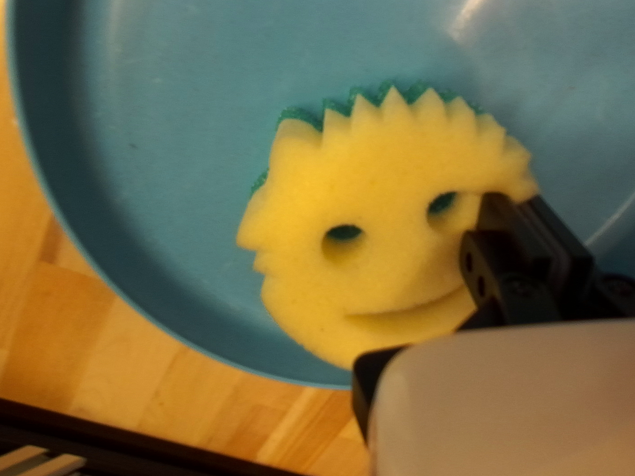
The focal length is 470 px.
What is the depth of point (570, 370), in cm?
7.1
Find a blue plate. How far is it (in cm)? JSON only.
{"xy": [158, 81], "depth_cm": 15.9}
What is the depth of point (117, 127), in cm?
16.5
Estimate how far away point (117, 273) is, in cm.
17.3
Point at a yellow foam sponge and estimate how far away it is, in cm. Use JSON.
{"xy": [361, 212], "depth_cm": 14.8}
